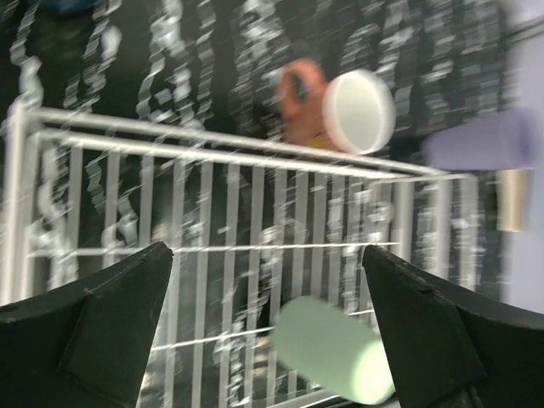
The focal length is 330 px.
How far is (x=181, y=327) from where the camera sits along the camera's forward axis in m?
0.336

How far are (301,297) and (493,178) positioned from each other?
0.515 metres

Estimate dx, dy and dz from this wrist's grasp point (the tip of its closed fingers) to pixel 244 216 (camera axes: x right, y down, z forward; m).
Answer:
(-0.030, -0.009, 0.222)

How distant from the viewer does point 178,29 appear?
33.3 cm

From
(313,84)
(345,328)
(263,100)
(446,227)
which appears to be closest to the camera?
(345,328)

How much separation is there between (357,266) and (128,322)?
0.392 metres

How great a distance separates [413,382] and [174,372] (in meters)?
0.297

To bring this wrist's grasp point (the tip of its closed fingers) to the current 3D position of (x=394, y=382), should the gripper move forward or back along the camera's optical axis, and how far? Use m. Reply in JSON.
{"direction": "back", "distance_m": 0.037}

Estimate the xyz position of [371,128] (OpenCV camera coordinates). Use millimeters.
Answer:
(102, -81, 343)

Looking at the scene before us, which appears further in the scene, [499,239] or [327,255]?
[499,239]

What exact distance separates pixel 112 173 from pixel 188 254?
0.348 ft

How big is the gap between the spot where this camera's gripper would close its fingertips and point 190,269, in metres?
0.214

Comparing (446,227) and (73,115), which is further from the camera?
(446,227)

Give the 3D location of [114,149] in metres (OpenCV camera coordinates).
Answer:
(-0.147, -0.053, 0.304)

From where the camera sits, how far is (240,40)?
1.210 ft

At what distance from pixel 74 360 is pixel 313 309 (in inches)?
10.65

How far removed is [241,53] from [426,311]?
353 mm

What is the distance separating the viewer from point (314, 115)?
326 millimetres

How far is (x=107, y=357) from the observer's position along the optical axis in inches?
3.57

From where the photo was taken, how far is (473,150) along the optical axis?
0.473 meters

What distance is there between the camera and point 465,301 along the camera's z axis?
0.083m

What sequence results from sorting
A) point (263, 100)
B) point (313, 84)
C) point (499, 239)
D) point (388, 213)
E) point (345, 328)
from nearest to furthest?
point (345, 328)
point (313, 84)
point (263, 100)
point (388, 213)
point (499, 239)

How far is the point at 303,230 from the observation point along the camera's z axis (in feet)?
1.353

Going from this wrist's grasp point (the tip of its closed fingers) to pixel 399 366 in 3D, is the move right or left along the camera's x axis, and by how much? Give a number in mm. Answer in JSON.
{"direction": "right", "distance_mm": 44}

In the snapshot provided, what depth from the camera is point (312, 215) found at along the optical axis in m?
0.418

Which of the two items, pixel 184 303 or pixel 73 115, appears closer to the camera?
pixel 73 115

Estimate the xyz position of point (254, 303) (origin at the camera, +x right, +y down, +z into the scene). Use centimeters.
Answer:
(-2.1, 11.0, 37.8)
